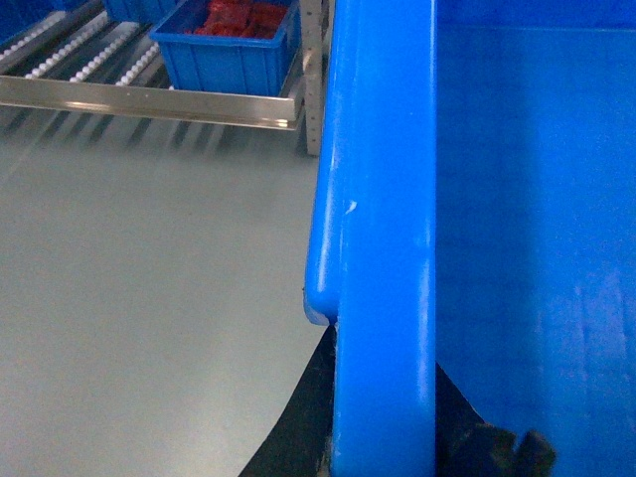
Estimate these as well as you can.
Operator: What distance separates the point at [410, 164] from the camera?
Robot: 6.9 centimetres.
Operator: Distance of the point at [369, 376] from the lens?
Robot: 6.4 centimetres.
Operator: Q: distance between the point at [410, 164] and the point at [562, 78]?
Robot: 24.4 centimetres.
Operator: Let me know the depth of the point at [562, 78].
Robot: 25.1 centimetres.
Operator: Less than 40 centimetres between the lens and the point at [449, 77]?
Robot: Yes.
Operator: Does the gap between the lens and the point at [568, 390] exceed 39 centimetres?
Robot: No.
